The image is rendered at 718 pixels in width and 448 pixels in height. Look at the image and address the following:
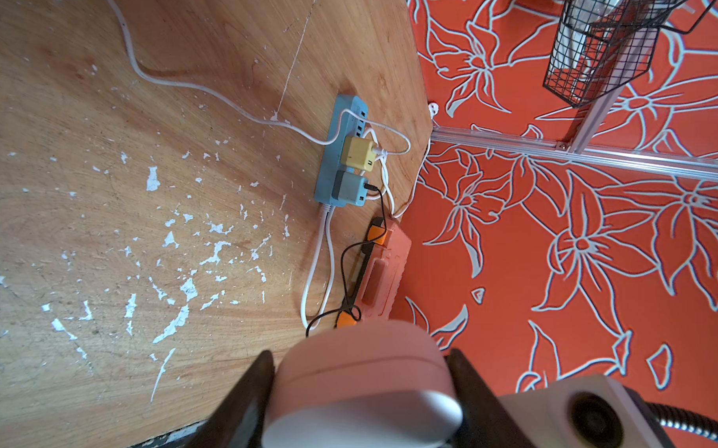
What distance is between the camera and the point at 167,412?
0.950 feet

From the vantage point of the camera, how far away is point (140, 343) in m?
0.247

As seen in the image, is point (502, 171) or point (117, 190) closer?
point (117, 190)

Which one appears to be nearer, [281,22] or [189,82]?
[189,82]

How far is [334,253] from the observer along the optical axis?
0.507m

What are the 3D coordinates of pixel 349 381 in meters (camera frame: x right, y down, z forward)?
(-0.002, 0.037, 0.068)

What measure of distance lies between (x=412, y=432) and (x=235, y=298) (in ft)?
0.999

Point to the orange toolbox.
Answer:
[385,263]

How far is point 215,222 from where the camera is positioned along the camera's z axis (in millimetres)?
280

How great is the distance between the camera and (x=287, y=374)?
0.247 ft

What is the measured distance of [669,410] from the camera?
0.151 meters

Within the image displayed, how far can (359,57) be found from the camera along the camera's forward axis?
16.52 inches

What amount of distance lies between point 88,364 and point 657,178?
107.6 centimetres

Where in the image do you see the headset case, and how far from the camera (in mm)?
[361, 393], 66 mm

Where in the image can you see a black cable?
(343, 266)

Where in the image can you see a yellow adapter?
(359, 152)

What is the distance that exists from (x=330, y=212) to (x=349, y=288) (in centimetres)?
21.7

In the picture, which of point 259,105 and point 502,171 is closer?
point 259,105

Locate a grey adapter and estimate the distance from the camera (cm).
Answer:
[349, 187], 38.1 cm

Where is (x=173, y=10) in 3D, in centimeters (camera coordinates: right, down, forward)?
(-14.5, -15.7, 20.1)

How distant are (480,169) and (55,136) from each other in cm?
89.1

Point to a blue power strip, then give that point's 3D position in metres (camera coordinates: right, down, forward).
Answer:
[336,149], at (-0.033, -0.105, 0.392)

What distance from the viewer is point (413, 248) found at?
85.0 cm
